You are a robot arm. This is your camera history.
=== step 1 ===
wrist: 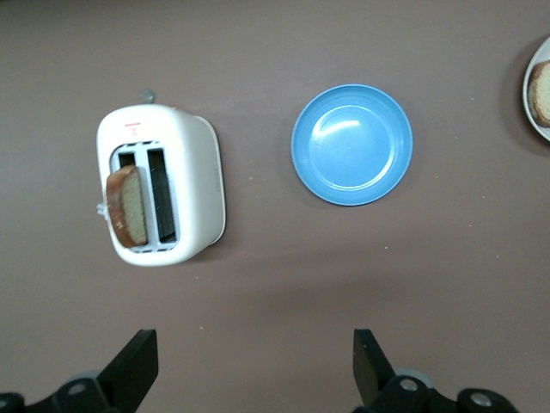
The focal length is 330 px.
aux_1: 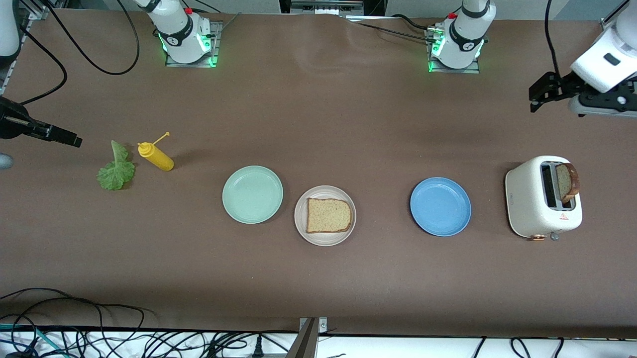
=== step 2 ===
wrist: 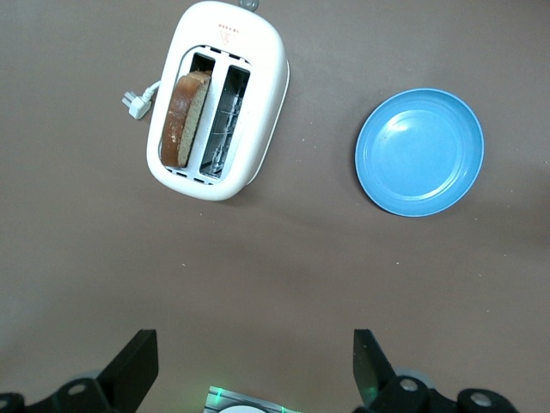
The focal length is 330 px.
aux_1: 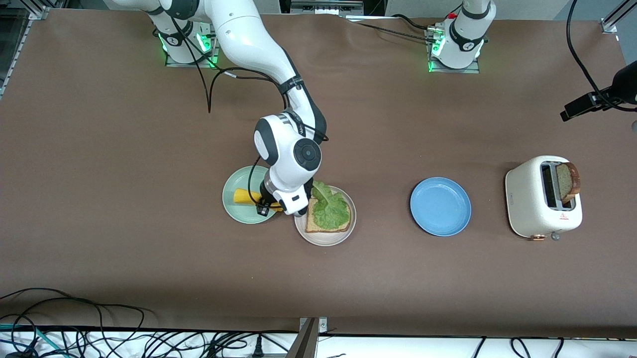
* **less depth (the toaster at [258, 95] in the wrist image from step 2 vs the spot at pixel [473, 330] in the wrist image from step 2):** The toaster at [258, 95] in the wrist image from step 2.
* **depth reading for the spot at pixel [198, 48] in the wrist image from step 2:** 37 centimeters.
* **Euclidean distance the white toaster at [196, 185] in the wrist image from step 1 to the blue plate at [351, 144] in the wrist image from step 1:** 27 centimeters.
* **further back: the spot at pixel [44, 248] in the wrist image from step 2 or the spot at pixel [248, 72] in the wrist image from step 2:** The spot at pixel [44, 248] in the wrist image from step 2.
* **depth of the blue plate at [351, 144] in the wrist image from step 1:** 56 centimeters.
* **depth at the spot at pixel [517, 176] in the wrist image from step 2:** 54 centimeters.
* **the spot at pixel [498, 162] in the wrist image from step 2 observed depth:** 53 centimeters.
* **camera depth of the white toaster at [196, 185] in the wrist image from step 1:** 46 centimeters.
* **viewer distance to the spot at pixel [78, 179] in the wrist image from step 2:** 57 centimeters.
